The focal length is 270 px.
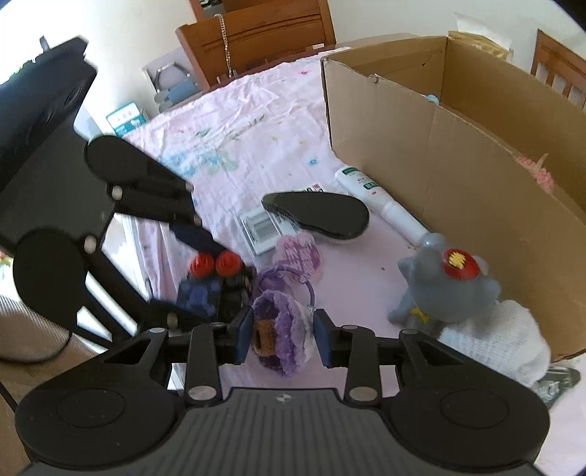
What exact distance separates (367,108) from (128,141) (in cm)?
17.4

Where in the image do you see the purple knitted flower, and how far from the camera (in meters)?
[284, 339], 0.132 meters

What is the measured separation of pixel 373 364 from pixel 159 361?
64 millimetres

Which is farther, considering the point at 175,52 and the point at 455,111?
the point at 175,52

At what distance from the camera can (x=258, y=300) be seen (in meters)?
0.144

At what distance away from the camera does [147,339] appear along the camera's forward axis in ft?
0.270

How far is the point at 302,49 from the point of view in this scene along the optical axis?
0.570 meters

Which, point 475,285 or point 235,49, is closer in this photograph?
point 475,285

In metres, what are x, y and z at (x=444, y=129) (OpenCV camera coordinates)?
(0.092, -0.070, 0.125)

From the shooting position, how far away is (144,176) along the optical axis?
16.0 centimetres

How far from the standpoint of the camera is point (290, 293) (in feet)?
0.633

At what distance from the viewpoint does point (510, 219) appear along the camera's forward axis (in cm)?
11.4

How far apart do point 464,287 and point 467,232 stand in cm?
6.7

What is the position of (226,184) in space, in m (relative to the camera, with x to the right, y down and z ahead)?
(-0.060, -0.069, 0.274)

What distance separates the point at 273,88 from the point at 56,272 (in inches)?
15.73

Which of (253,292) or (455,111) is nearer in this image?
(253,292)

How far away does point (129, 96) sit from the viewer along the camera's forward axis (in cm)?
131.8

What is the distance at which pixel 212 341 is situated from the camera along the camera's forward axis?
0.283ft

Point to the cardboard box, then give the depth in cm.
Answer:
(457,146), 12.4 cm
